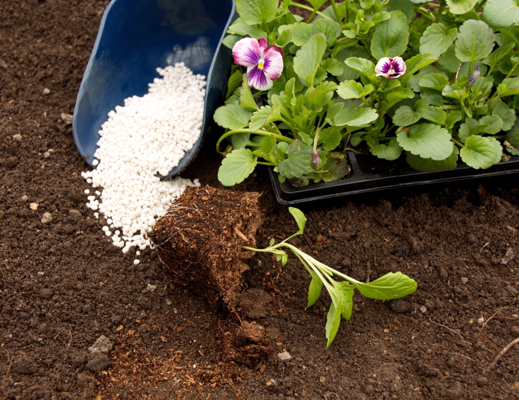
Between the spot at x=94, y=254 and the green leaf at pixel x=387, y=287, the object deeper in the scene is the spot at x=94, y=254.
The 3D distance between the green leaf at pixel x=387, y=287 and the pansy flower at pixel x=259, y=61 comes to twenty-one centimetres.
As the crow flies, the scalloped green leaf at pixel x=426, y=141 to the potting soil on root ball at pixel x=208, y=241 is nineteen centimetres.
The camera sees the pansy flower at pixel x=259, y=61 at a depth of fifty-three centimetres.
